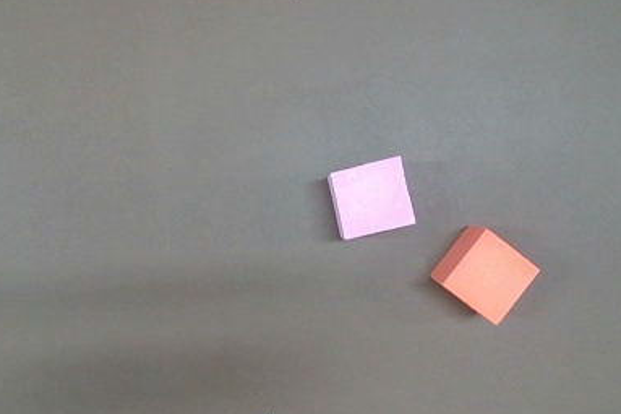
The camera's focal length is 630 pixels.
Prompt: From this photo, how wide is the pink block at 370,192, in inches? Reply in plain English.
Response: The span of the pink block at 370,192 from edge to edge is 2.5 inches.

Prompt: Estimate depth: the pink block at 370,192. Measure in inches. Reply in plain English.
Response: The pink block at 370,192 has a depth from the camera of 21.4 inches.

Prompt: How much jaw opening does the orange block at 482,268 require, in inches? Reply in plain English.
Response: To grasp the orange block at 482,268, the gripper must open about 2.8 inches.

